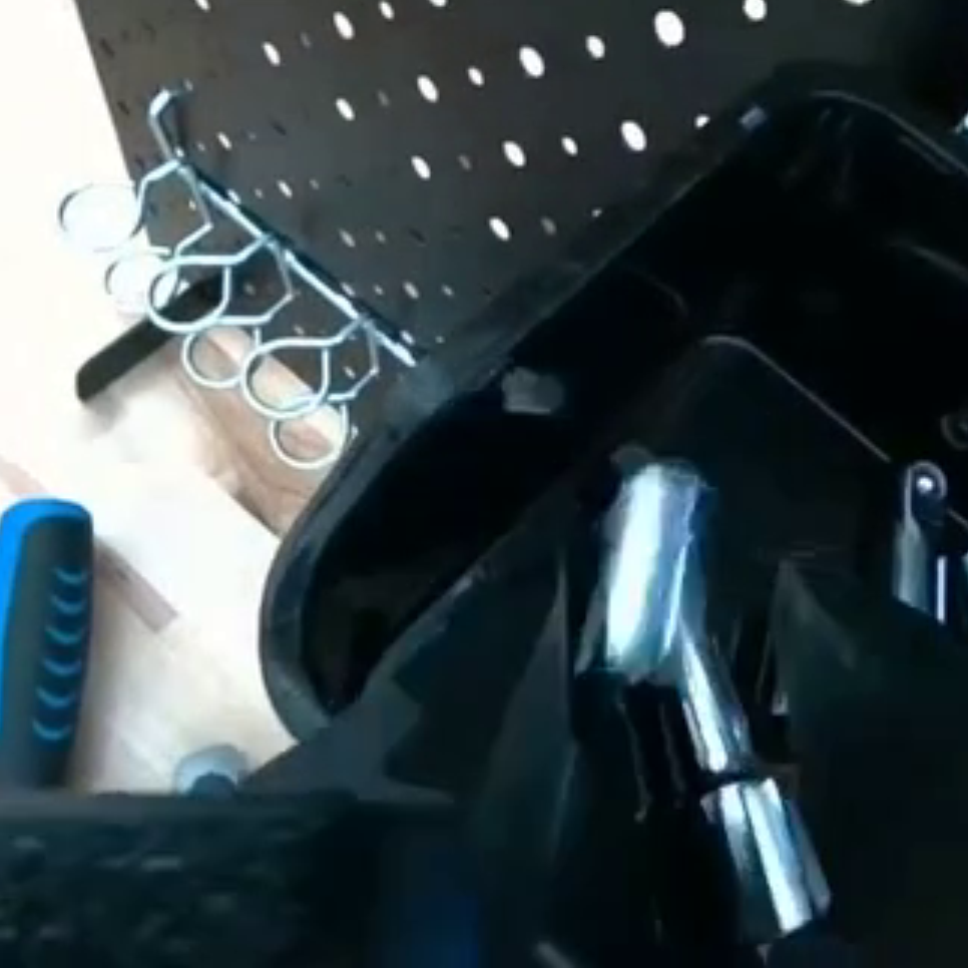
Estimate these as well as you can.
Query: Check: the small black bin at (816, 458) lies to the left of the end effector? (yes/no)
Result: No.
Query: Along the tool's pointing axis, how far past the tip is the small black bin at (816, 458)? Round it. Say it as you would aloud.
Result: Two inches.
